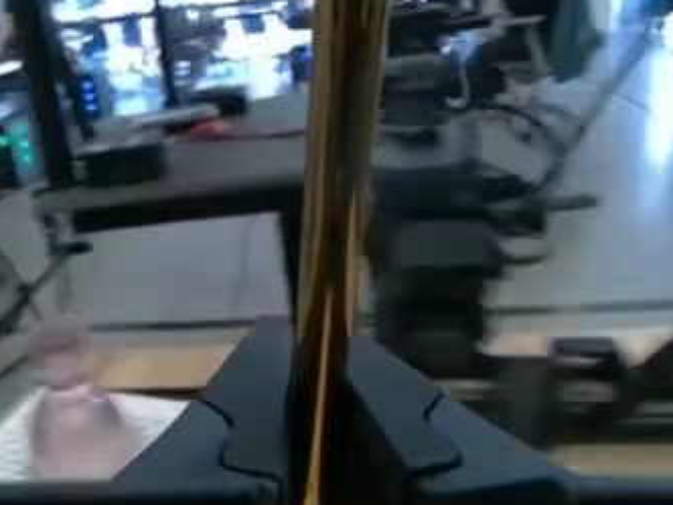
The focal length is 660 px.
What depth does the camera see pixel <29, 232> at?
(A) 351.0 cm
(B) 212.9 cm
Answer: A
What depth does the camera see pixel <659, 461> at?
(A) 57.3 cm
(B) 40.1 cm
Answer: A
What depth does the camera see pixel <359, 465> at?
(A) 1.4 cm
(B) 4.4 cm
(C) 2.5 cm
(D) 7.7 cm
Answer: D
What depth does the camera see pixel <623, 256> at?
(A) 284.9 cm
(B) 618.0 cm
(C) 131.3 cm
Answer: A
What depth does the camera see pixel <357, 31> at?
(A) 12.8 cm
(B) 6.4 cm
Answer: B
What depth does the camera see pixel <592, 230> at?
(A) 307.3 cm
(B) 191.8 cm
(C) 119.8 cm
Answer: A
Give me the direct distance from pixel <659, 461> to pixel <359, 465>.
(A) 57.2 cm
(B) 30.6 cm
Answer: A
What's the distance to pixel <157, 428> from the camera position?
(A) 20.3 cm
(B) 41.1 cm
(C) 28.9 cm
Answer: B
